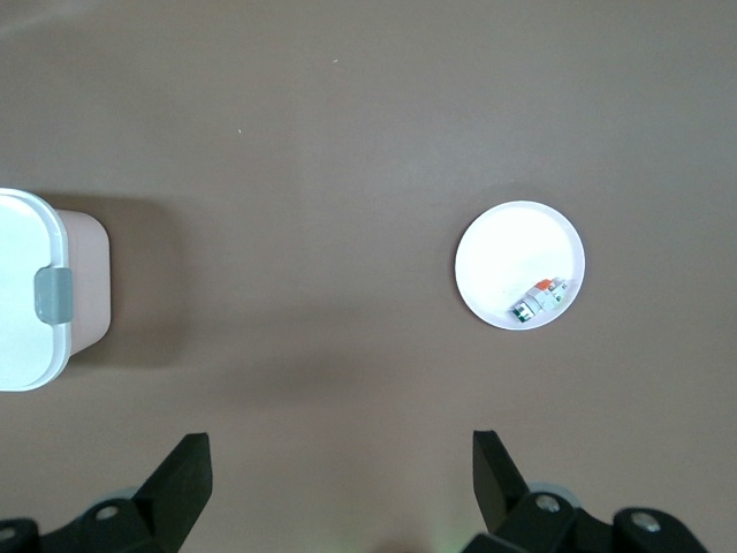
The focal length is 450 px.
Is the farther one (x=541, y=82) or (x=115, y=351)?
(x=115, y=351)

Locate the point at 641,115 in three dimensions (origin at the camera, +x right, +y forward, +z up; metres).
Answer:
(0.381, 0.622, 0.229)

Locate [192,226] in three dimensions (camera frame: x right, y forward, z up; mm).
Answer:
(-262, 653, 76)

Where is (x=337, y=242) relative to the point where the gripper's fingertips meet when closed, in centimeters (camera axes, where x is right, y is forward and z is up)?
(-3.8, 48.8, 11.2)

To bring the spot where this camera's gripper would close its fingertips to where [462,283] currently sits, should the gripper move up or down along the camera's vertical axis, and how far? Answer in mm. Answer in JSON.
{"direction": "up", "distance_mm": 52}

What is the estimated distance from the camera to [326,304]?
2.172 ft

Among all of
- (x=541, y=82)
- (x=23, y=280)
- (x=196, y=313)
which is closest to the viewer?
(x=23, y=280)

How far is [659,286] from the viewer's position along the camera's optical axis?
0.649 m

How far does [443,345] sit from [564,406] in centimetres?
20.8

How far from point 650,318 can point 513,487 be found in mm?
658

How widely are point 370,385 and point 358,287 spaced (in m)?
0.150

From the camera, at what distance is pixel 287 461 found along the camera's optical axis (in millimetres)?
691

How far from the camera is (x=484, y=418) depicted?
2.221ft

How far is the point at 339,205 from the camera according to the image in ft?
2.117

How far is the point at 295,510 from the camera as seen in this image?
70.1cm

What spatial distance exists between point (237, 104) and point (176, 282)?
0.275 meters

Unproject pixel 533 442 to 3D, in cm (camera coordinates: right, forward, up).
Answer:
(24.9, 68.0, -25.2)

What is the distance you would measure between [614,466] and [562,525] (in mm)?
713

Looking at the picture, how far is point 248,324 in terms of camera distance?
668 mm

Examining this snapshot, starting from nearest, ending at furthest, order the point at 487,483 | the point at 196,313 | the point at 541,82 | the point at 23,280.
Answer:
the point at 487,483, the point at 23,280, the point at 541,82, the point at 196,313

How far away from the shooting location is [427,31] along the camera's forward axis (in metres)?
0.615

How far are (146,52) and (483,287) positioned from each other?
586 millimetres

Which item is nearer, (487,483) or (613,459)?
(487,483)

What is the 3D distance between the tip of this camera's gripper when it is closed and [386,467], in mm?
576

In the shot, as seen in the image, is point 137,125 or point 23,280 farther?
point 137,125

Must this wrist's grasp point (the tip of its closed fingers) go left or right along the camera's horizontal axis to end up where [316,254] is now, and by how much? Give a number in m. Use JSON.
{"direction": "left", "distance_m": 0.070}

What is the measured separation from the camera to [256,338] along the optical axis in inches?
26.38
